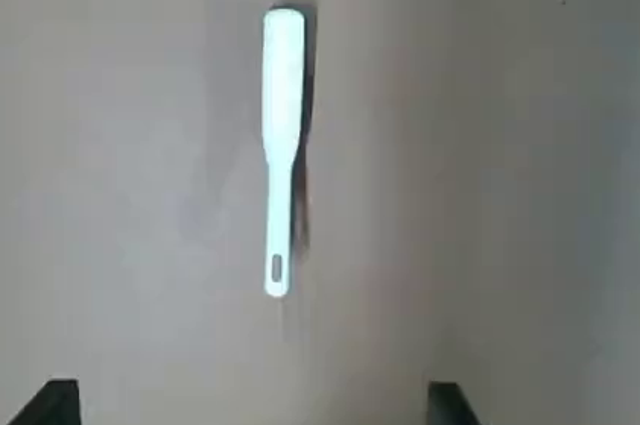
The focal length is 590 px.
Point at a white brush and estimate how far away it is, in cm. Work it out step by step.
Location: (283, 26)
Endpoints: (284, 8), (284, 295)
Size in the image = 295 - 8 = 287 px
True size ~ 27.5 cm
Distance from the camera = focal length * true size / size in the image = 590 * 27.5 / 287 = 56.5 cm
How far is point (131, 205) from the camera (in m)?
0.646
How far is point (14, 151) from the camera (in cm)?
63.5
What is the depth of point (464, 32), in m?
0.602
